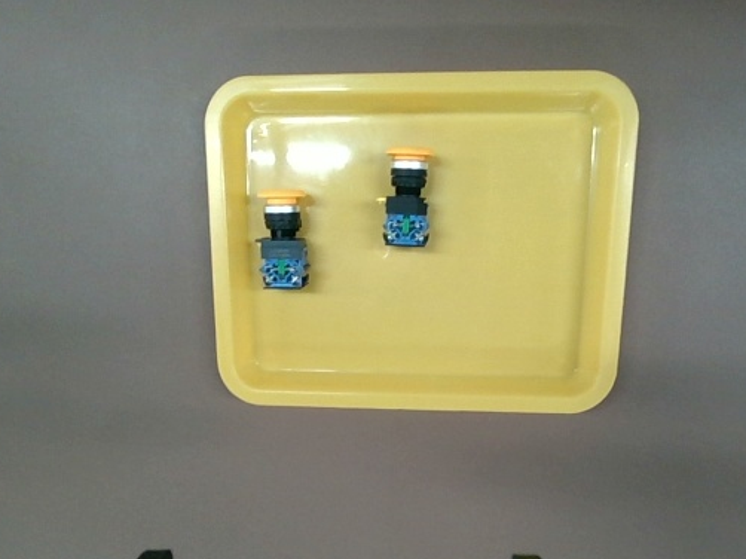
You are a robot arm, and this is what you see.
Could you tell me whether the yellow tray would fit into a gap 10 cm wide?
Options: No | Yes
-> No
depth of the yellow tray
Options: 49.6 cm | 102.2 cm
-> 49.6 cm
